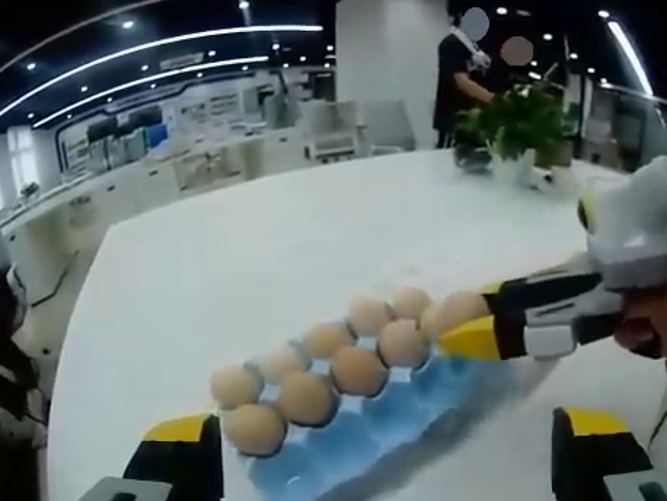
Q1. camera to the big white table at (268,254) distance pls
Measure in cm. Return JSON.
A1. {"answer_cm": 53.8}

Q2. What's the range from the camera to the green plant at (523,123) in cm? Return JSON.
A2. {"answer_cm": 70.1}

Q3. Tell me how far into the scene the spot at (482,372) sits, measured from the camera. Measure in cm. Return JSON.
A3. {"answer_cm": 23.2}

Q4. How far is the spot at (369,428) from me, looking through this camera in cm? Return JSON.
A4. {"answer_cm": 19.9}

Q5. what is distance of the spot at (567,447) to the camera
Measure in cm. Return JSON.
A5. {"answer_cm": 5.7}

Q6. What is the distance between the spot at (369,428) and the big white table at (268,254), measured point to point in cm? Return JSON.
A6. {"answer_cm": 38.6}

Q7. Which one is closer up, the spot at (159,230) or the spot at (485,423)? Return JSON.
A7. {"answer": "spot at (485,423)"}

